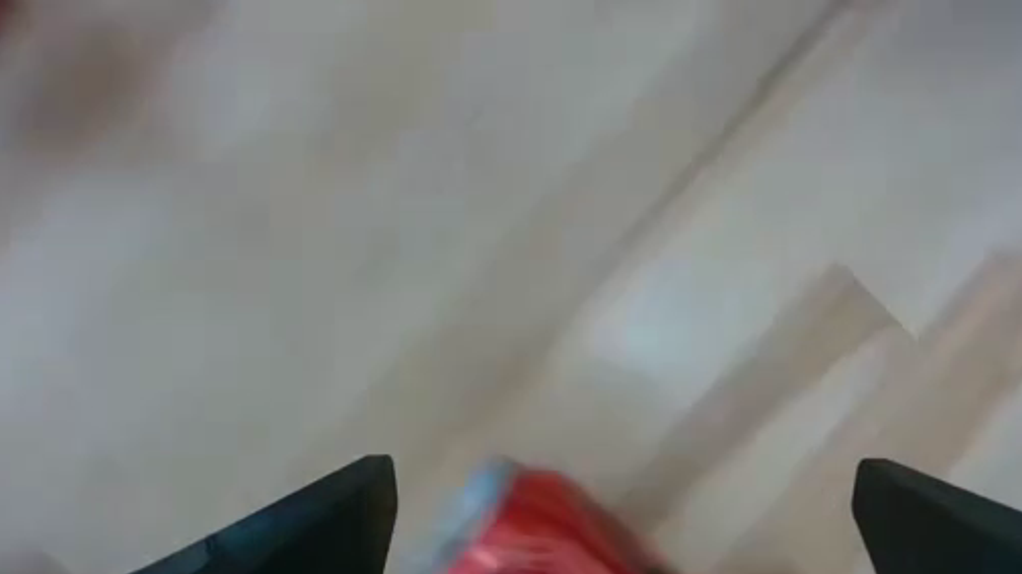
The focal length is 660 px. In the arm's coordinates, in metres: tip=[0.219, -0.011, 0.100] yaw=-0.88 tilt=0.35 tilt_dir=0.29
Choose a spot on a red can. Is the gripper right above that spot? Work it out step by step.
Red can: at (532, 568)
Going straight down, the gripper lands at: (551, 420)
Error right in the picture ~ -0.011 m
Error up in the picture ~ -0.032 m
Picture right, in the arm's axes = (cos(yaw), sin(yaw)) = (cos(-0.88), sin(-0.88)) = (0.637, -0.771)
Picture up, in the arm's axes = (-sin(yaw), cos(yaw)) = (0.771, 0.637)
Move = error right * picture right + error up * picture up = -0.011 * (0.637, -0.771) + (-0.032) * (0.771, 0.637) = (-0.032, -0.012) m
New position = tip + move = (0.219, -0.011) + (-0.032, -0.012) = (0.187, -0.023) m
Distance to move = sqrt((-0.032)**2 + (-0.012)**2) = 0.034 m
Lined up (within 0.02 m)? 0.034 >= 0.02, so no
